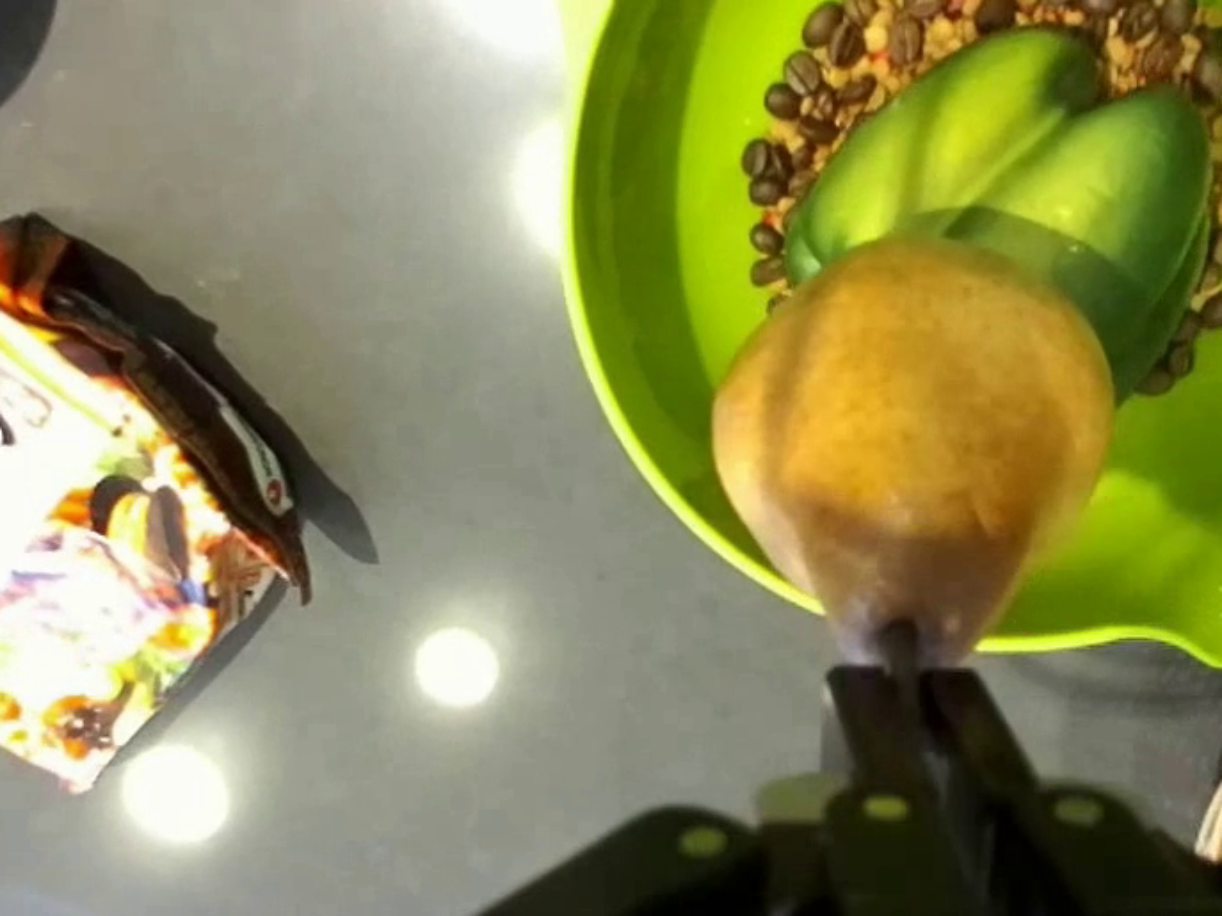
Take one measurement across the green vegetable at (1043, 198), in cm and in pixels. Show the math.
Real size ≈ 8.5 cm
Endpoints: (854, 134), (1202, 252)
Size in pixels = √((1202 - 854)² + (252 - 134)²) = 367 px
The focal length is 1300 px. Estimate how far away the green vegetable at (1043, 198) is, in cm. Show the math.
Depth = focal length × real size / size in pixels = 1300 × 8.5 / 367 = 30.1 cm
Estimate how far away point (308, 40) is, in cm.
34.3
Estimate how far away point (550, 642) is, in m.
0.42
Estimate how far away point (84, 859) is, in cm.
49.1
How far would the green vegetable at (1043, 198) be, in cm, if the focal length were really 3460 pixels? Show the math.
Depth = focal length × real size / size in pixels = 3460 × 8.5 / 367 = 80.1 cm
